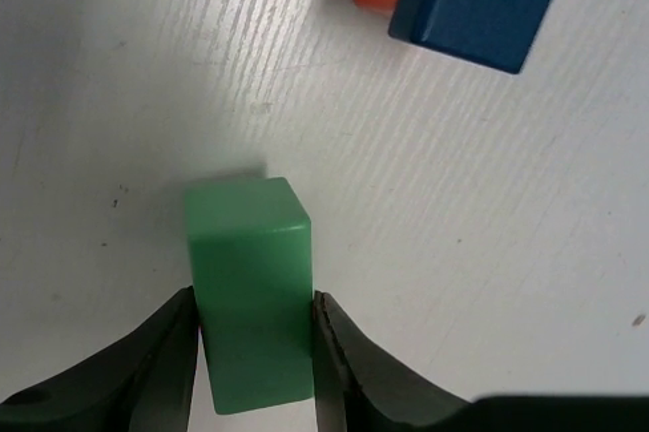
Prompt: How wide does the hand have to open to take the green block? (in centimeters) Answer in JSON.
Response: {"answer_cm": 2.9}

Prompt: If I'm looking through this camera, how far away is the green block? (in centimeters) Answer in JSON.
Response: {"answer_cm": 12.4}

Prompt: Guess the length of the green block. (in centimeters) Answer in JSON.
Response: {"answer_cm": 6.5}

